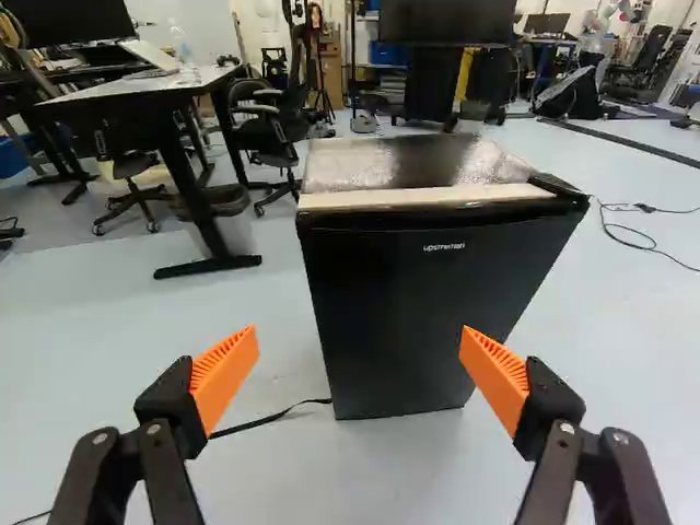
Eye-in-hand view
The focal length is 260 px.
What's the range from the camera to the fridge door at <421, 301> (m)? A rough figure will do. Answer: About 0.52 m
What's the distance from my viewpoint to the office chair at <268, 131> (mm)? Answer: About 1547 mm
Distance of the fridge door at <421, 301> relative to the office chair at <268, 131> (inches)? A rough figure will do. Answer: About 60 in
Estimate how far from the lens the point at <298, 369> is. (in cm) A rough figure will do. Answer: About 105 cm
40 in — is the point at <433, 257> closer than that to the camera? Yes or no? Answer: Yes
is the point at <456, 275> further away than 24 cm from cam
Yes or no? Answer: Yes
